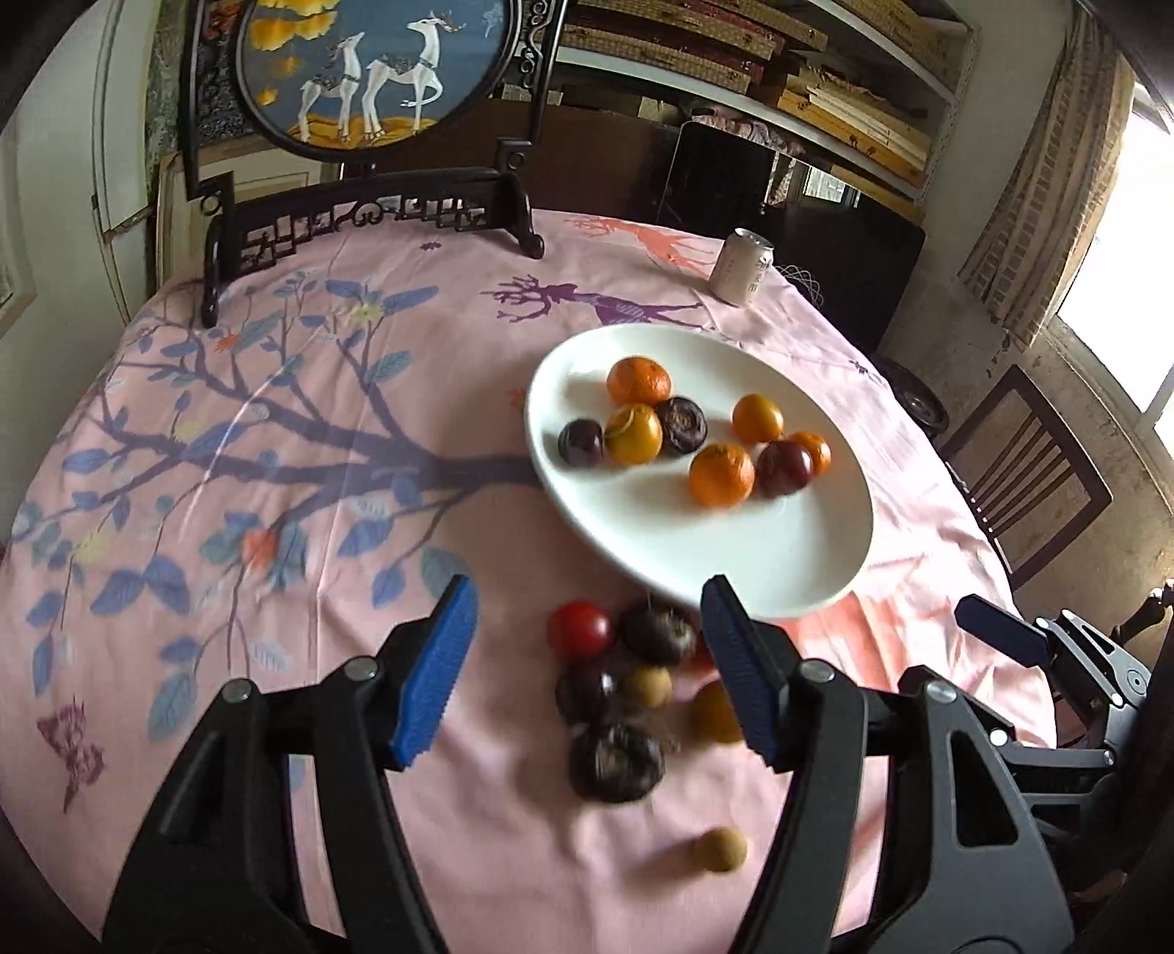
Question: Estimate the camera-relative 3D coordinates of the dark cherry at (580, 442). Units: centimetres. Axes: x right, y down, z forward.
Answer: (-0.4, -1.4, 26.1)

